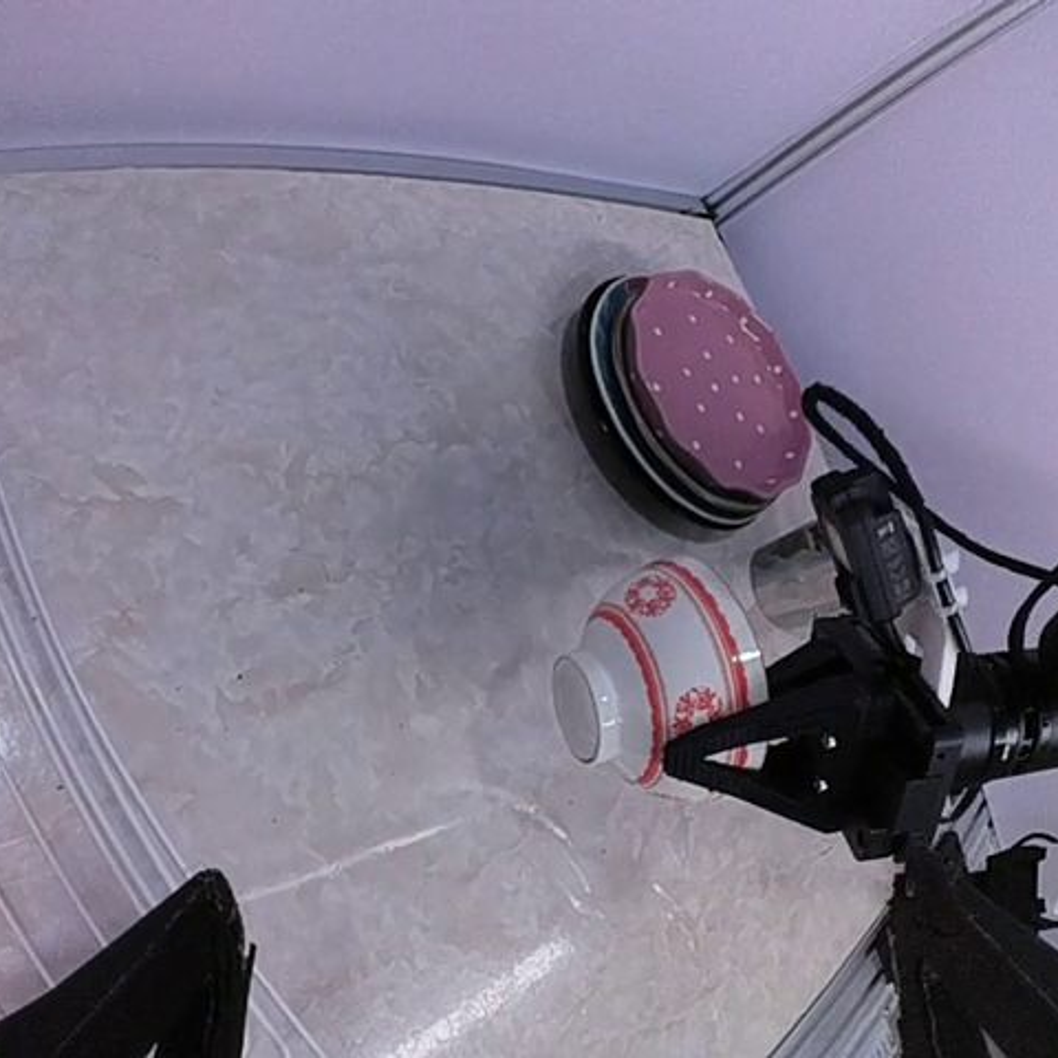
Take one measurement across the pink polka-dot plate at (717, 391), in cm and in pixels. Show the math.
True span ≈ 19.1 cm
Edge pixels: (646, 282), (783, 487)
Span in the image = √((783 - 646)² + (487 - 282)²) = 247 px
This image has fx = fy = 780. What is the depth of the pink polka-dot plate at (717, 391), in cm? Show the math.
Distance from the camera = focal length · true span / span in the image = 780 · 19.1 / 247 = 60.3 cm
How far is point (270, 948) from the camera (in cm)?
30.7
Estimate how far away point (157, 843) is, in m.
0.295
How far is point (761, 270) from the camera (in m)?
0.865
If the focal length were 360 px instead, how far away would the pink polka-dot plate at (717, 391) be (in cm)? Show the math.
Distance from the camera = focal length · true span / span in the image = 360 · 19.1 / 247 = 27.8 cm
